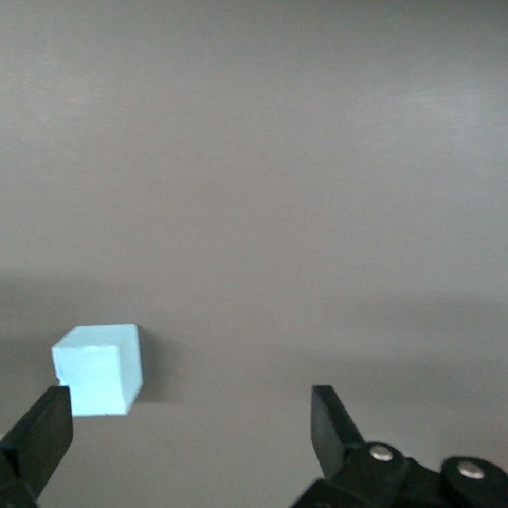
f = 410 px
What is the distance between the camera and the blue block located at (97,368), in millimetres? Roughly 337 mm.
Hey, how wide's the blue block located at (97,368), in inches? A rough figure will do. Roughly 3 in.
